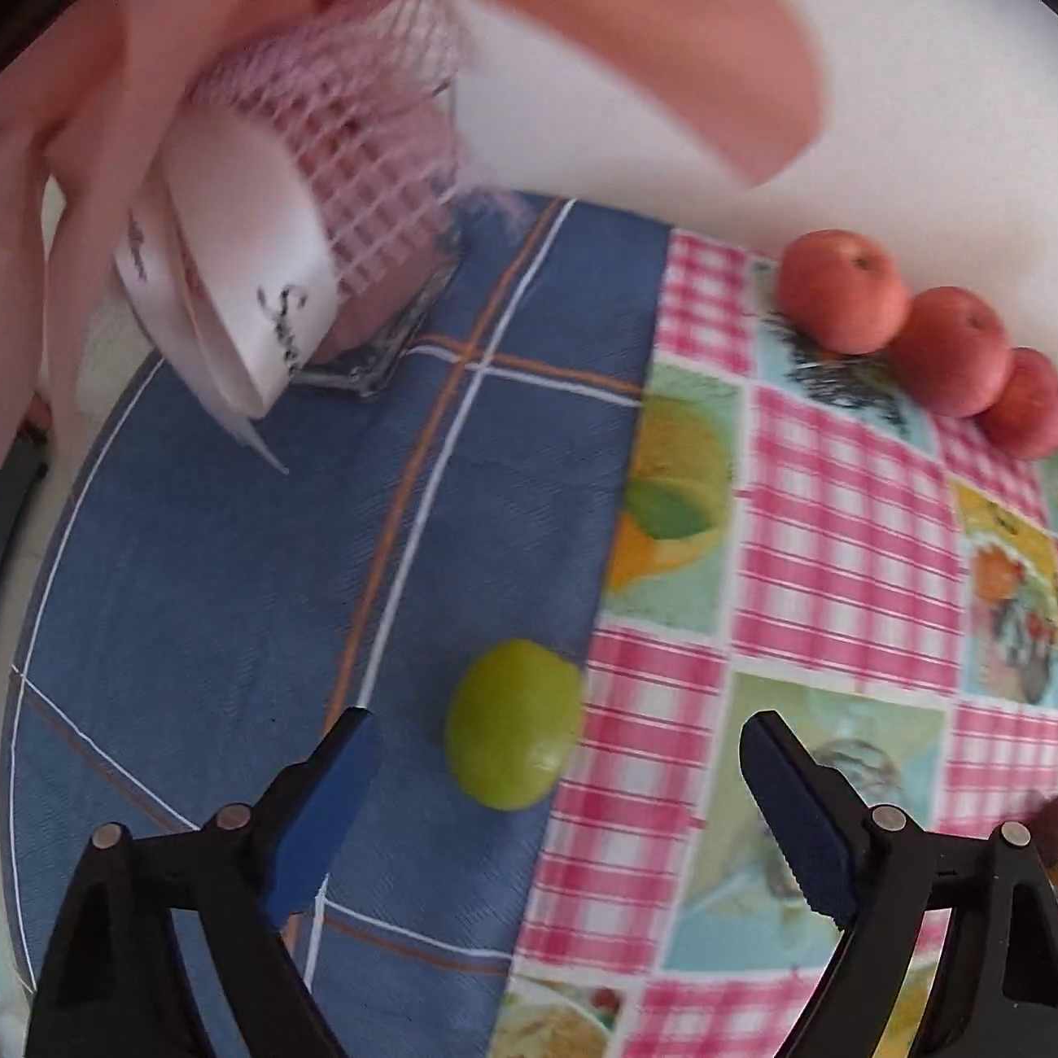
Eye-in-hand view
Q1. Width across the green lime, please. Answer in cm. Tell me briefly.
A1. The green lime: about 3.6 centimetres.

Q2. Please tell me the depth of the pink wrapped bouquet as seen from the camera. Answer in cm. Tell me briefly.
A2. It's about 6.8 centimetres away.

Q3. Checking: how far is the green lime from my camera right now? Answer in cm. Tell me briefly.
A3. I'd say 12.8 centimetres.

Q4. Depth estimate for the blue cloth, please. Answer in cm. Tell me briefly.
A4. Estimated at 16.6 centimetres.

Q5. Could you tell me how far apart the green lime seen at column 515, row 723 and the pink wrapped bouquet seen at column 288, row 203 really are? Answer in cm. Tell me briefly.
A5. It's about 13.5 centimetres.

